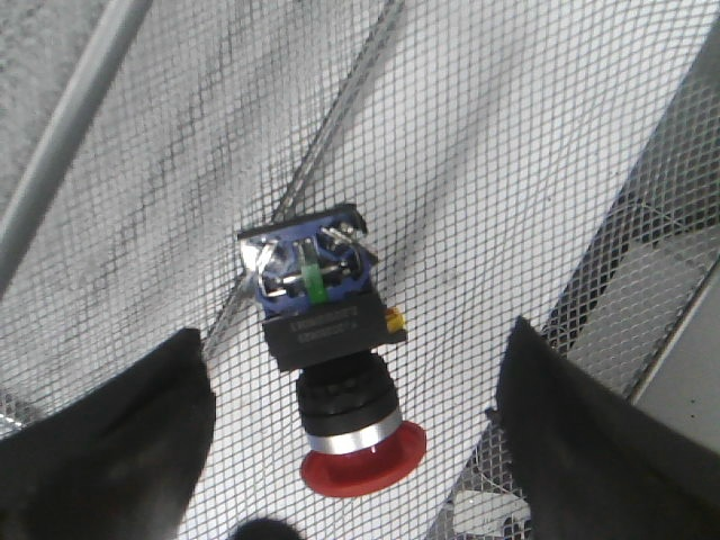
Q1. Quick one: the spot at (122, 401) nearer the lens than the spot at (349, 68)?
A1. Yes

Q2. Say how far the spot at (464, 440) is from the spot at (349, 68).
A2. Approximately 0.186 m.

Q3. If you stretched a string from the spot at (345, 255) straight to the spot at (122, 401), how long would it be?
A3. About 0.072 m apart.

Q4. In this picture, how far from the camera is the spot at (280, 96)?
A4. The camera is 0.255 m from the spot at (280, 96).

